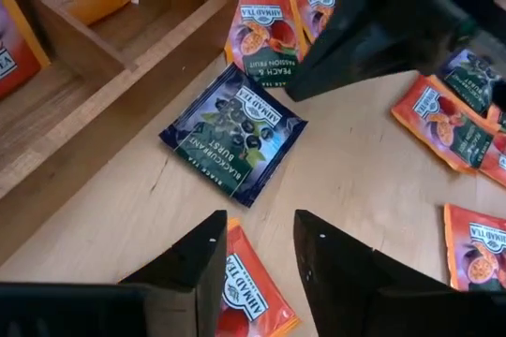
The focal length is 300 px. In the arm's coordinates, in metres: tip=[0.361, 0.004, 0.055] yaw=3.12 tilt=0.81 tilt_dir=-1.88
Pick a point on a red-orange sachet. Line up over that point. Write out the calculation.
Red-orange sachet: pixel (245, 291)
Spot straight below the gripper: (214, 249)
Offset right in the image: about 0.017 m
Offset up in the image: about -0.021 m
Image right, in the arm's axes = (cos(yaw), sin(yaw)) = (cos(3.12), sin(3.12)) = (-1.000, 0.022)
Image up, in the arm's axes = (-sin(yaw), cos(yaw)) = (-0.022, -1.000)
Move = offset right * image right + offset up * image up = 0.017 * (-1.000, 0.022) + (-0.021) * (-0.022, -1.000) = (-0.017, 0.021) m
New position = tip + move = (0.361, 0.004) + (-0.017, 0.021) = (0.344, 0.025) m
Distance to move = sqrt((-0.017)^2 + 0.021^2) = 0.027 m
Already lined up (within 0.02 m)? 0.027 >= 0.02, so no
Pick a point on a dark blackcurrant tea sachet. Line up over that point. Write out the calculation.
Dark blackcurrant tea sachet: pixel (234, 140)
Spot straight below the gripper: (214, 249)
Offset right in the image: about 0.011 m
Offset up in the image: about 0.062 m
Image right, in the arm's axes = (cos(yaw), sin(yaw)) = (cos(3.12), sin(3.12)) = (-1.000, 0.022)
Image up, in the arm's axes = (-sin(yaw), cos(yaw)) = (-0.022, -1.000)
Move = offset right * image right + offset up * image up = 0.011 * (-1.000, 0.022) + 0.062 * (-0.022, -1.000) = (-0.012, -0.062) m
New position = tip + move = (0.361, 0.004) + (-0.012, -0.062) = (0.349, -0.058) m
Distance to move = sqrt((-0.012)^2 + (-0.062)^2) = 0.063 m
Already lined up (within 0.02 m)? 0.063 >= 0.02, so no
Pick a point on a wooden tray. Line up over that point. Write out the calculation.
Wooden tray: pixel (109, 103)
Spot straight below the gripper: (214, 249)
Offset right in the image: about -0.056 m
Offset up in the image: about 0.049 m
Image right, in the arm's axes = (cos(yaw), sin(yaw)) = (cos(3.12), sin(3.12)) = (-1.000, 0.022)
Image up, in the arm's axes = (-sin(yaw), cos(yaw)) = (-0.022, -1.000)
Move = offset right * image right + offset up * image up = -0.056 * (-1.000, 0.022) + 0.049 * (-0.022, -1.000) = (0.055, -0.050) m
New position = tip + move = (0.361, 0.004) + (0.055, -0.050) = (0.416, -0.046) m
Distance to move = sqrt(0.055^2 + (-0.050)^2) = 0.074 m
Already lined up (within 0.02 m)? 0.074 >= 0.02, so no
